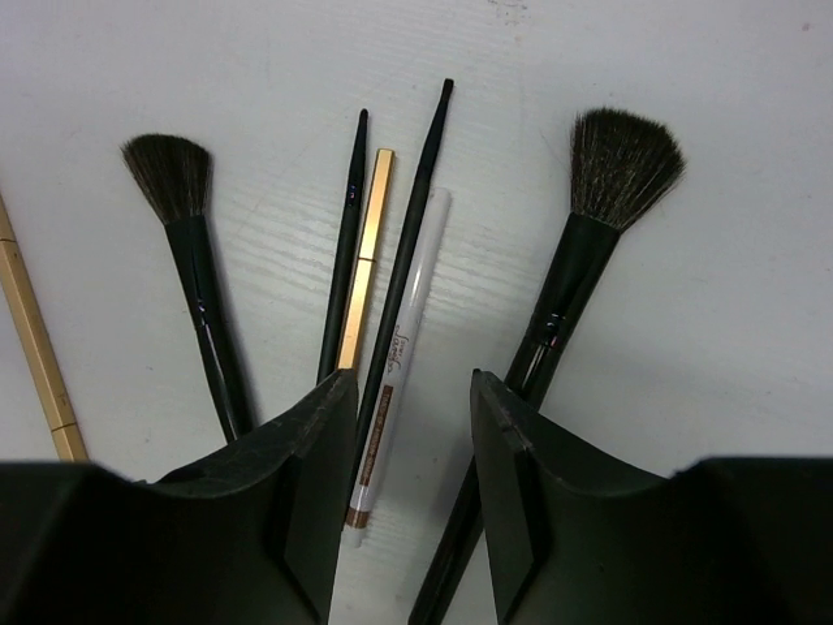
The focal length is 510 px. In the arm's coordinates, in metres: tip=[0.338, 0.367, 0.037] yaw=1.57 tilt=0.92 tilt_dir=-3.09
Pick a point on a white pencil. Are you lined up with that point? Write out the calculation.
White pencil: pixel (392, 389)
Spot straight below the gripper: (418, 375)
Gap right in the image ≈ -0.009 m
Gap up in the image ≈ -0.005 m
Image right, in the arm's axes = (cos(yaw), sin(yaw)) = (cos(1.57), sin(1.57)) = (0.001, 1.000)
Image up, in the arm's axes = (-sin(yaw), cos(yaw)) = (-1.000, 0.001)
Move = gap right × image right + gap up × image up = -0.009 × (0.001, 1.000) + (-0.005) × (-1.000, 0.001) = (0.005, -0.009) m
Goal = tip + move = (0.338, 0.367) + (0.005, -0.009) = (0.343, 0.358) m
Length of the move = √(0.005² + (-0.009)²) = 0.010 m
Lined up (within 0.02 m)? 0.010 < 0.02, so yes
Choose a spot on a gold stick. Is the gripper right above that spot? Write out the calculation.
Gold stick: pixel (21, 300)
Spot straight below the gripper: (418, 375)
Gap right in the image ≈ -0.146 m
Gap up in the image ≈ 0.027 m
Image right, in the arm's axes = (cos(yaw), sin(yaw)) = (cos(1.57), sin(1.57)) = (0.001, 1.000)
Image up, in the arm's axes = (-sin(yaw), cos(yaw)) = (-1.000, 0.001)
Move = gap right × image right + gap up × image up = -0.146 × (0.001, 1.000) + 0.027 × (-1.000, 0.001) = (-0.027, -0.146) m
Goal = tip + move = (0.338, 0.367) + (-0.027, -0.146) = (0.311, 0.221) m
Length of the move = √((-0.027)² + (-0.146)²) = 0.148 m
Lined up (within 0.02 m)? 0.148 ≥ 0.02, so no
